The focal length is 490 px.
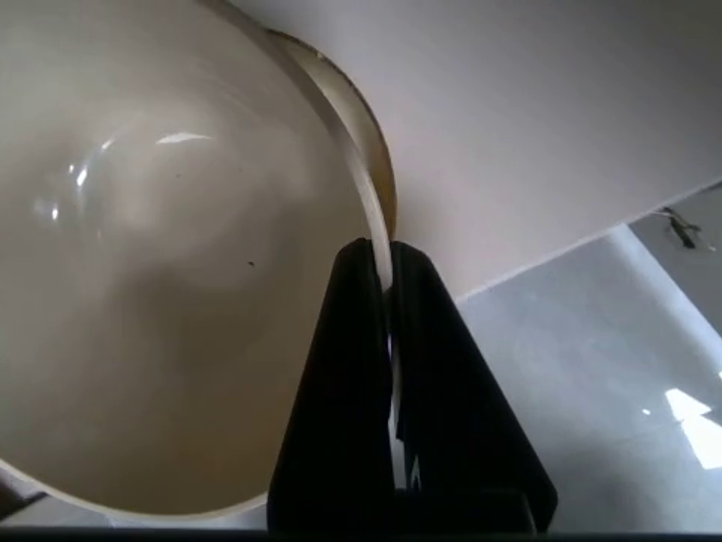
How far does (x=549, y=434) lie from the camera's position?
1.921 feet

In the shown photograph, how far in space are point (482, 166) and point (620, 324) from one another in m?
0.479

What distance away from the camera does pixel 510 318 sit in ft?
1.951

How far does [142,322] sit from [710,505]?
62.6 cm

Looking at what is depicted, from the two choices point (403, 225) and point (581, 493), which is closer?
point (403, 225)

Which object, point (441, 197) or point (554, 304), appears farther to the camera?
point (554, 304)

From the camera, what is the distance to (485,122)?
0.537 ft

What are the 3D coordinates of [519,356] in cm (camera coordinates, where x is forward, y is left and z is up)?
(59.3, -19.1, -10.2)

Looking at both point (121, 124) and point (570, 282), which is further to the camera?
point (570, 282)

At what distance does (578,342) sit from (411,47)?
1.628 feet

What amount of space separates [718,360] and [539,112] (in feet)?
1.688

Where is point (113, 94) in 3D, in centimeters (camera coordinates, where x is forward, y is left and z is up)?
(16.3, 8.4, 6.0)

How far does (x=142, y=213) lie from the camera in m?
0.184

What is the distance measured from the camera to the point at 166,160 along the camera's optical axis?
0.178 metres

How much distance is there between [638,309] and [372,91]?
50.1cm

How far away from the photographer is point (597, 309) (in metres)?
0.567

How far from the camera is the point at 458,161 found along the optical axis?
167 mm

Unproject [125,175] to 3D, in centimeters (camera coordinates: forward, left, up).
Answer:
(17.9, 8.8, 3.6)

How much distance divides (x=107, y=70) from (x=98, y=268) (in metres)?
0.072

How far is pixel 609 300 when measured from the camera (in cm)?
56.4

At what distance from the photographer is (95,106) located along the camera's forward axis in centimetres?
16.5
